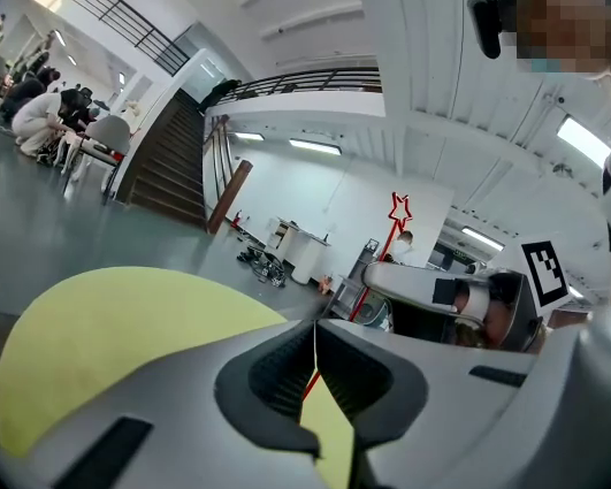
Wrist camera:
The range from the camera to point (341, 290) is 2.5 meters.
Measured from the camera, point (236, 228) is 3.9 meters away.
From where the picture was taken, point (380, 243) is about 2.6 meters away.
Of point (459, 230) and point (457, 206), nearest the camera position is point (457, 206).
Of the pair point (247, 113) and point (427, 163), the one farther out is point (247, 113).
